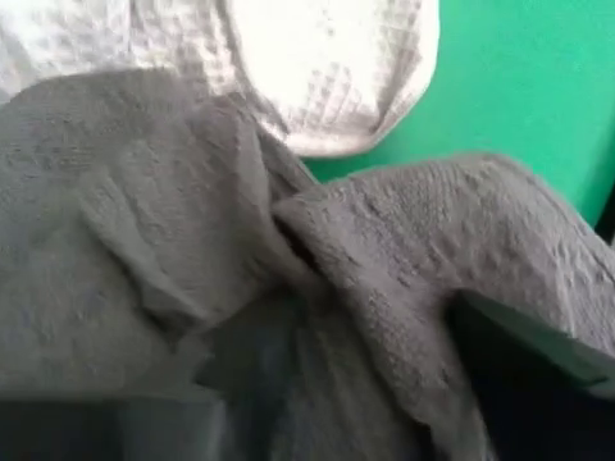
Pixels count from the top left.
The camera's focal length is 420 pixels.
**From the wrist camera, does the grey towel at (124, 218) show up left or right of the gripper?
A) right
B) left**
B

